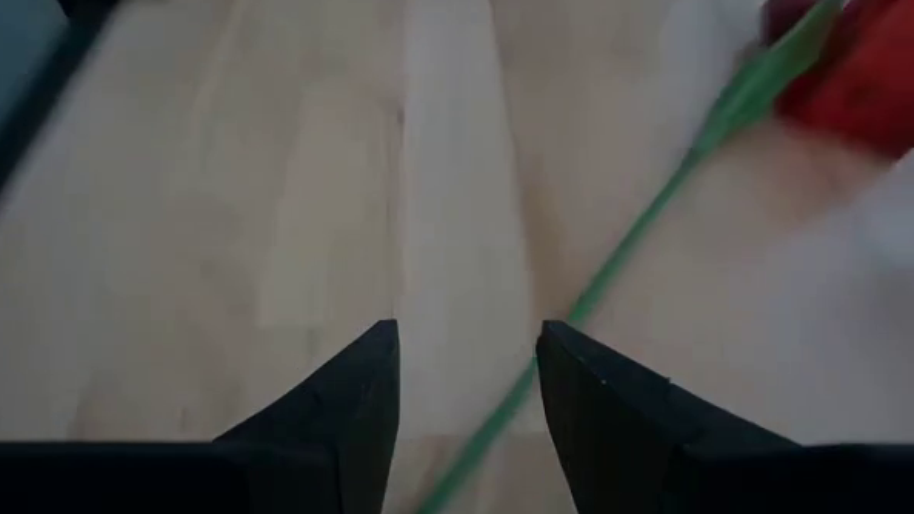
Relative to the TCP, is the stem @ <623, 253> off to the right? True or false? true
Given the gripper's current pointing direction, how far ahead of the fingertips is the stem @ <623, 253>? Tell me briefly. Roughly 7.7 cm ahead of the tips.
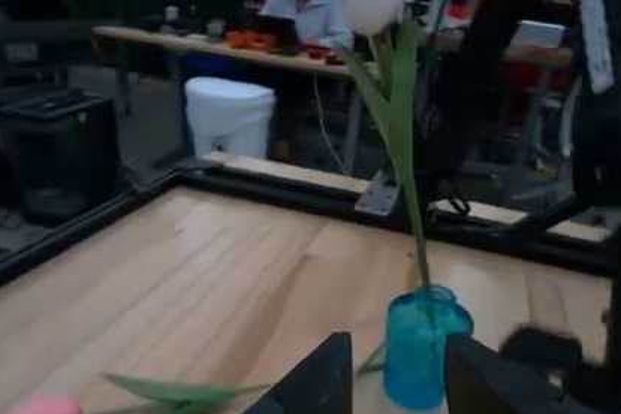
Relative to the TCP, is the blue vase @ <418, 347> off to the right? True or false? true
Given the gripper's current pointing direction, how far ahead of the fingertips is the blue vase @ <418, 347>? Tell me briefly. Roughly 23.1 cm ahead of the tips.
